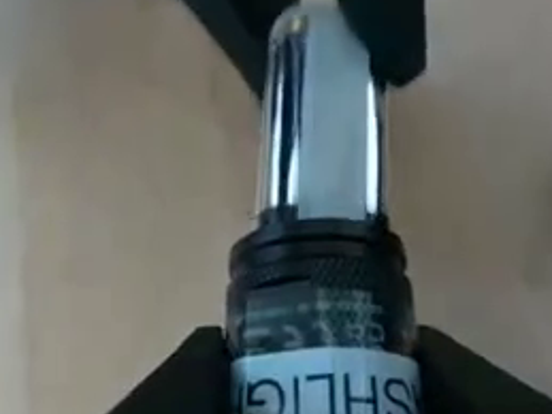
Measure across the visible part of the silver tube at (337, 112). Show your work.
True span ≈ 1.9 cm
Opposite edges: (265, 112), (384, 112)
Apparent span = 384 − 265 = 119 px
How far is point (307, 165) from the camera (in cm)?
10.1
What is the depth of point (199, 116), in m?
0.148
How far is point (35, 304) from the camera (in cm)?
13.6
